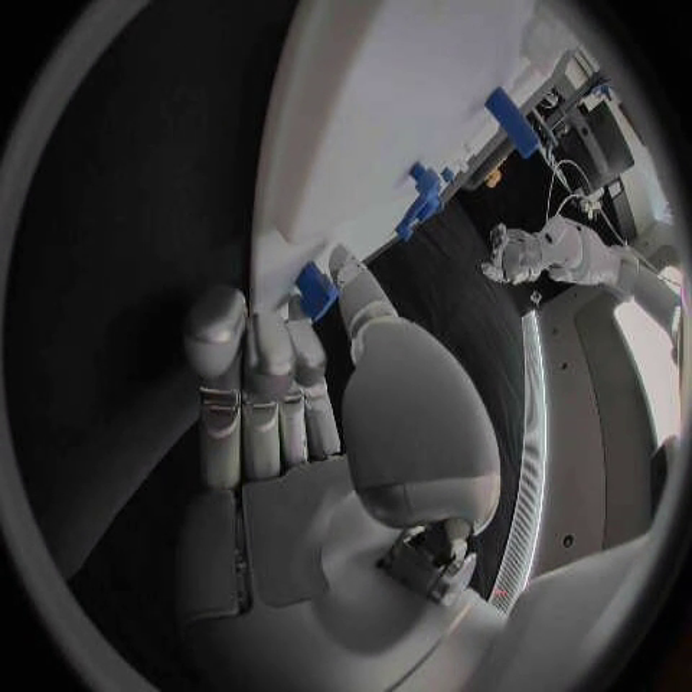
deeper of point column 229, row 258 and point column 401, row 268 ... point column 401, row 268
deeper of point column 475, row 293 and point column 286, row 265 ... point column 475, row 293
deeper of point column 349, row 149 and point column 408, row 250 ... point column 408, row 250
